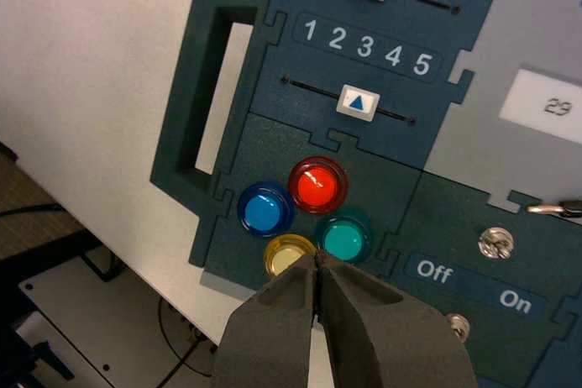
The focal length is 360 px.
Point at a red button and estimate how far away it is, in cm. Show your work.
Location: (318, 184)
Endpoints: (288, 179), (347, 191)
Size in the image = sqrt((347 - 288)^2 + (191 - 179)^2) = 60 px
True size ≈ 3.3 cm
Depth = focal length * true size / size in the image = 360 * 3.3 / 60 = 19.8 cm
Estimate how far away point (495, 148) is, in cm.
18.3
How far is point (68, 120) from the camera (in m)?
0.311
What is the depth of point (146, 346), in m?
0.525
